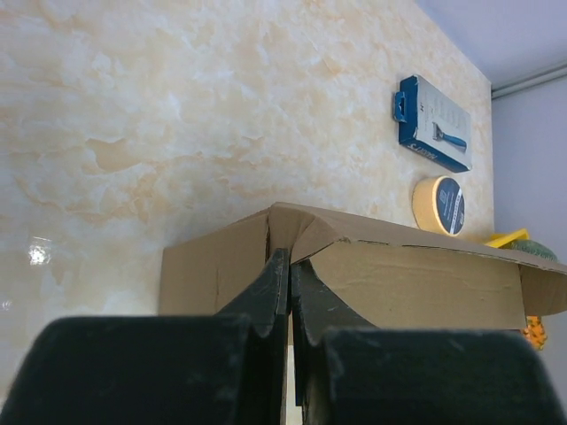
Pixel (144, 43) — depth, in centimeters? 31.6 cm from the camera.
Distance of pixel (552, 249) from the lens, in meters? Somewhere near 0.727 m.
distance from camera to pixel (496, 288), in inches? I'd say 11.6 in.
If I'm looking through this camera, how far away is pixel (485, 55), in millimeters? Approximately 777 mm.
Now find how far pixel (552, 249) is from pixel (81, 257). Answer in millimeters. 857 mm or so.
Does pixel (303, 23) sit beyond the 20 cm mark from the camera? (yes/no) Yes
